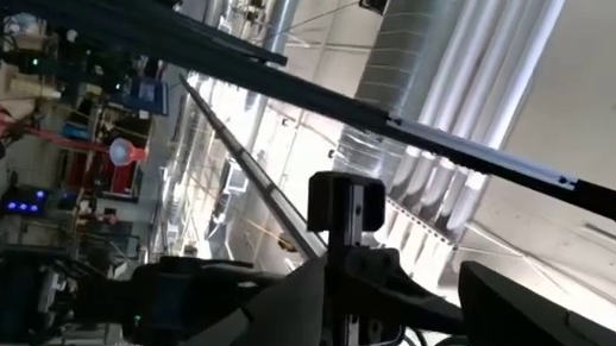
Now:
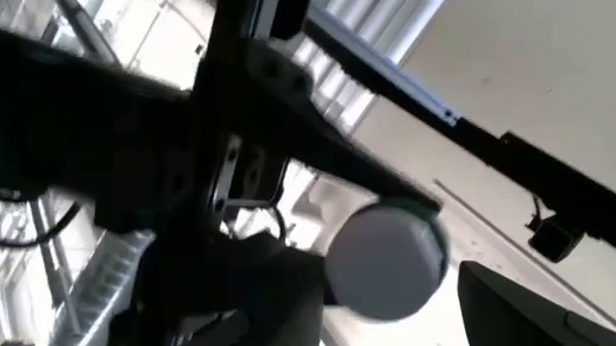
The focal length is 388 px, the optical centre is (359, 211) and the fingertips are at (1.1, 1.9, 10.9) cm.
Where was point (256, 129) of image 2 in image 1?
[362, 308]
